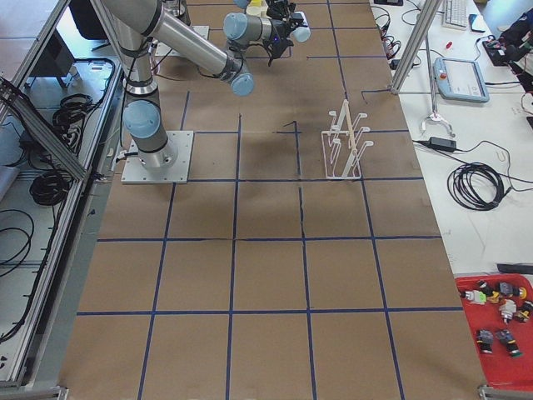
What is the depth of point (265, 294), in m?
0.971
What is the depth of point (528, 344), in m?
0.950
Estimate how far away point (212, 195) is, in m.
1.149
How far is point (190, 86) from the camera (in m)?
1.435
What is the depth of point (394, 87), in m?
1.381
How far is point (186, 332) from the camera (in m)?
0.918
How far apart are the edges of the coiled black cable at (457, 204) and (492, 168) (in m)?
0.232
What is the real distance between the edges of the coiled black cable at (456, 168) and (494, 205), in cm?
19.8
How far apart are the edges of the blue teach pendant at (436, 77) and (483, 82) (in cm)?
22.7
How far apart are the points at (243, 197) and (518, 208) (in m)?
1.064
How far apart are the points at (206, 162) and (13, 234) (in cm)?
139.1
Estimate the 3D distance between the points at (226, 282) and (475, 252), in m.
0.893
